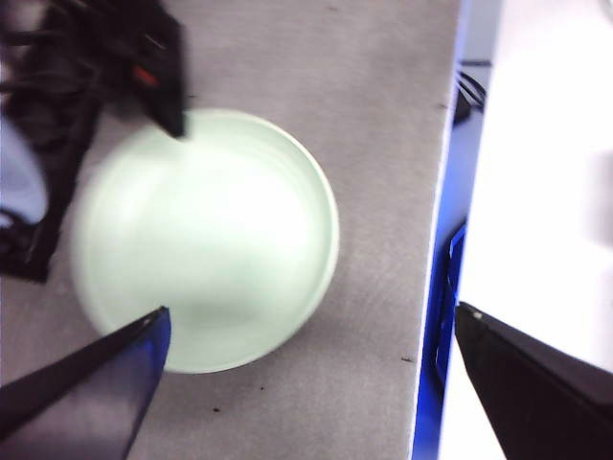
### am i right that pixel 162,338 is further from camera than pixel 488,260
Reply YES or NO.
NO

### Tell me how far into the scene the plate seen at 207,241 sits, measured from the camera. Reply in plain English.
The camera is separated from the plate seen at 207,241 by 35.2 centimetres.

